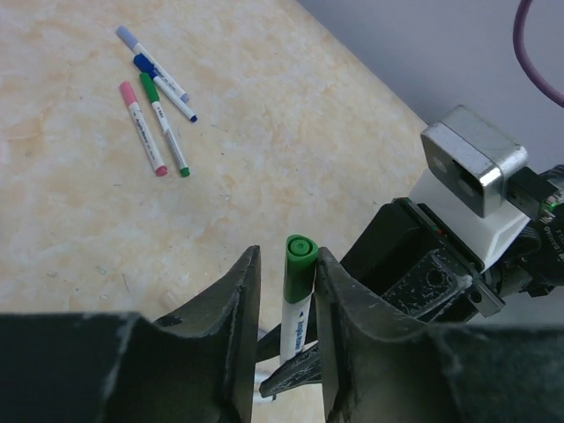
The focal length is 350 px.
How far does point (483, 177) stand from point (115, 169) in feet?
1.14

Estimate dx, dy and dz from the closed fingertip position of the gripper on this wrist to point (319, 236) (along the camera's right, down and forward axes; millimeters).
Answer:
(43, 14, 312)

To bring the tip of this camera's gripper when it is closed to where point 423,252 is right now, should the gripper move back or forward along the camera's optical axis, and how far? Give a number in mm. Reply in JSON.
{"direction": "forward", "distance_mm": 34}

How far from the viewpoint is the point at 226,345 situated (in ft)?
0.22

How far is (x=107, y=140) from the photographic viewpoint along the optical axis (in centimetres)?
37.2

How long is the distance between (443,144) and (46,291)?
0.33 meters

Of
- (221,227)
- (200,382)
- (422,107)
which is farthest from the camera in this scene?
(422,107)

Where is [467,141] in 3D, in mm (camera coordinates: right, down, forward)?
(79, -31, 149)

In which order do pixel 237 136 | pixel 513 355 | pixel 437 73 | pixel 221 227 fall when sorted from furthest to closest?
pixel 437 73 > pixel 237 136 > pixel 221 227 > pixel 513 355

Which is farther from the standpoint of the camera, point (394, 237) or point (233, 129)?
point (233, 129)

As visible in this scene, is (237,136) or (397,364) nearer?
(397,364)

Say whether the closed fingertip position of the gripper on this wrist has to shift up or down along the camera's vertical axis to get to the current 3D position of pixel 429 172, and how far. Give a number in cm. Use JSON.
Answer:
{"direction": "up", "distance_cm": 4.2}

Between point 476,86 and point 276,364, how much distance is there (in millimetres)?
640

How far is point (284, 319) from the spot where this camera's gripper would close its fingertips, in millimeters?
32

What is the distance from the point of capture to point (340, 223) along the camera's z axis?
49.0 cm

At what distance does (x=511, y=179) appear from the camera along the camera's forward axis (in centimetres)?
14.3

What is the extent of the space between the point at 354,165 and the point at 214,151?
0.761 feet

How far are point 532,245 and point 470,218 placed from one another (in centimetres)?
6.4

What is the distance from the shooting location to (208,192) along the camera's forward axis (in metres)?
0.41

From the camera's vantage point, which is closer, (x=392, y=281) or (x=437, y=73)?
(x=392, y=281)

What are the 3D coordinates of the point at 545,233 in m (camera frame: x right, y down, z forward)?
(0.150, 0.012, 0.197)

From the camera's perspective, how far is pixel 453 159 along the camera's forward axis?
5.88 inches

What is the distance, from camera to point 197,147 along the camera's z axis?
0.42 m

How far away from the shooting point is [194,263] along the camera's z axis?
0.37 meters

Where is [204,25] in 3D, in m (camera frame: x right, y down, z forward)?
(-0.123, -0.282, 0.514)

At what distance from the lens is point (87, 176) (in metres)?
0.35

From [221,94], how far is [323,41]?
0.934ft
